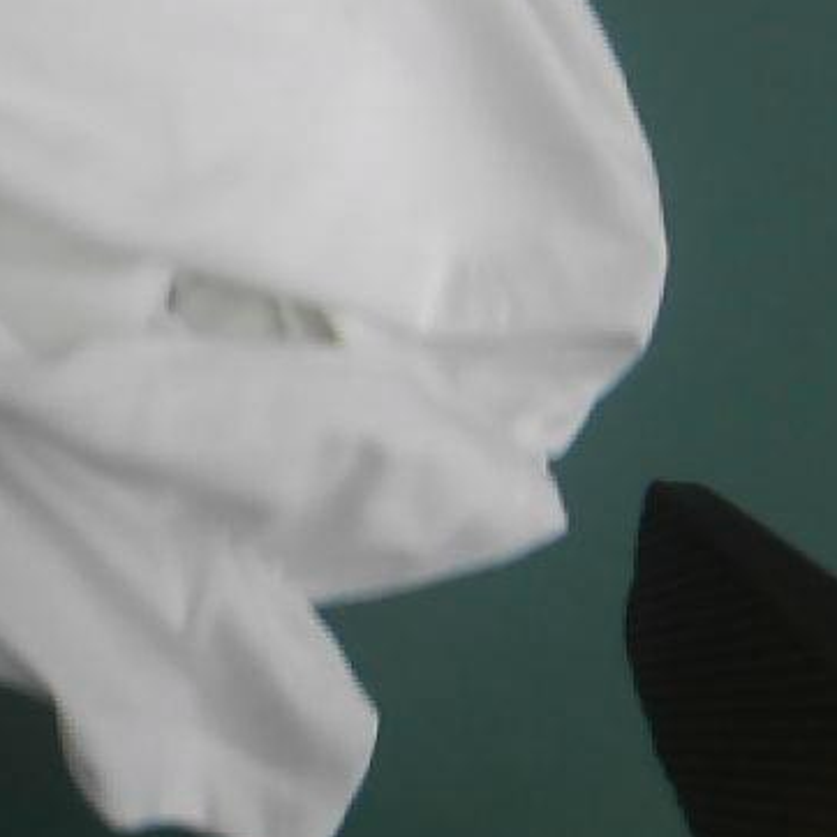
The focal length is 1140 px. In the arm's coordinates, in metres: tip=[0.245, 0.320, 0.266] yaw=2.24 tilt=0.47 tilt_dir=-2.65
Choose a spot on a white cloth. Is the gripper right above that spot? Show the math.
White cloth: at (359, 264)
Going straight down, the gripper lands at: (211, 452)
Gap right in the picture ≈ 0.036 m
Gap up in the picture ≈ 0.048 m
Picture right, in the arm's axes = (cos(yaw), sin(yaw)) = (cos(2.24), sin(2.24)) = (-0.620, 0.784)
Picture up, in the arm's axes = (-sin(yaw), cos(yaw)) = (-0.784, -0.620)
Move = gap right * picture right + gap up * picture up = 0.036 * (-0.620, 0.784) + 0.048 * (-0.784, -0.620) = (-0.060, -0.002) m
Target = tip + move = (0.245, 0.320) + (-0.060, -0.002) = (0.185, 0.318) m
Distance to move = sqrt((-0.060)^2 + (-0.002)^2) = 0.060 m
Lined up (within 0.02 m)? 0.060 >= 0.02, so no
